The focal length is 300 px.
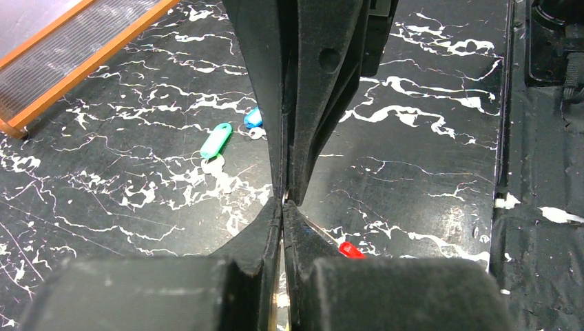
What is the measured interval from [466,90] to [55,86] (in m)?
0.517

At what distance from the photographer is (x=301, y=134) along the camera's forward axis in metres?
0.127

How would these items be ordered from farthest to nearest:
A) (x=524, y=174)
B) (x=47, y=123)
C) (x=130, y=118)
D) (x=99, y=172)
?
(x=47, y=123)
(x=130, y=118)
(x=99, y=172)
(x=524, y=174)

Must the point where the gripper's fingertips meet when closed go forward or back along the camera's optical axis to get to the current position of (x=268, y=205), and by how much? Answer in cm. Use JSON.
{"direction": "back", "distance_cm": 2.1}

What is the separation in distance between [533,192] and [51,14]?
0.757m

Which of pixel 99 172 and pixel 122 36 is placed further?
pixel 122 36

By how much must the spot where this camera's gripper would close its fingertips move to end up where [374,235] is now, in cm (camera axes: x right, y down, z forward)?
(7.5, 3.8, 9.8)

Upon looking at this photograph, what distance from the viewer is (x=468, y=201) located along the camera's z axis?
0.802ft

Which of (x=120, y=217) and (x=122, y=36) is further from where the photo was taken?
(x=122, y=36)

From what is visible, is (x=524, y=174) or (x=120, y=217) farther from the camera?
(x=120, y=217)

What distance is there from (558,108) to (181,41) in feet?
1.504

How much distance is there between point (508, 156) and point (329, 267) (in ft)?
0.963

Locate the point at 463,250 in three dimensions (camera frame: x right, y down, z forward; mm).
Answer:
(137, 63, 228)

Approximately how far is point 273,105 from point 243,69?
280 mm

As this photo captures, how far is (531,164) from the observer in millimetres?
251

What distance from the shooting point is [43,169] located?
14.54 inches

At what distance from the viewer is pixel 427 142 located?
0.278m

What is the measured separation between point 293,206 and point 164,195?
22.7cm

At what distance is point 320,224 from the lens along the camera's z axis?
262mm

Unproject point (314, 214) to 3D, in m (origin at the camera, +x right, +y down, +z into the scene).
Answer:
(0.025, 0.041, 0.268)

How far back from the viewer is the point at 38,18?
1.727ft

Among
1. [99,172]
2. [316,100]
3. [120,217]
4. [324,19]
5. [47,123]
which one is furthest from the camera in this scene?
[47,123]

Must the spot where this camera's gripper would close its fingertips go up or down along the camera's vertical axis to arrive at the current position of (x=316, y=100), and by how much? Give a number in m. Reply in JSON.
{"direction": "up", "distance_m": 0.044}

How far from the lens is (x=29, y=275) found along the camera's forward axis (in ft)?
0.985

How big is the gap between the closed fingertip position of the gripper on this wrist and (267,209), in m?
0.026

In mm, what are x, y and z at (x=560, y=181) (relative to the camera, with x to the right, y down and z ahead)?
(223, 10, 240)

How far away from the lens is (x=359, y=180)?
274 mm
